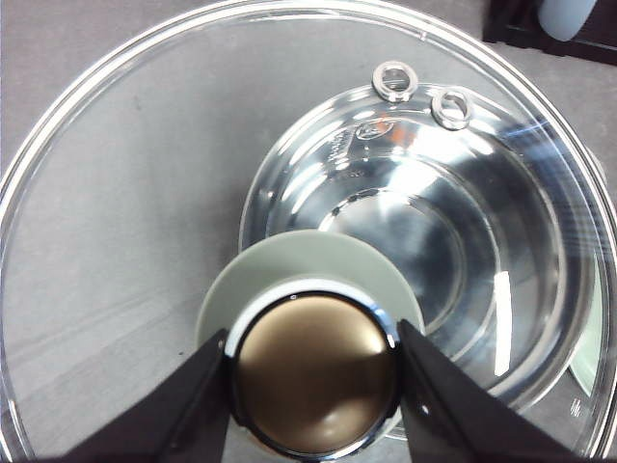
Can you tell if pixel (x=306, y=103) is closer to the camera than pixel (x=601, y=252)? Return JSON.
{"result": false}
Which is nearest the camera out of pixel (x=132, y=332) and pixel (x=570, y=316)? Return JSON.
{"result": "pixel (x=570, y=316)"}
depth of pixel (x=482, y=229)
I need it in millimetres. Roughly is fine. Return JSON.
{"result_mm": 338}
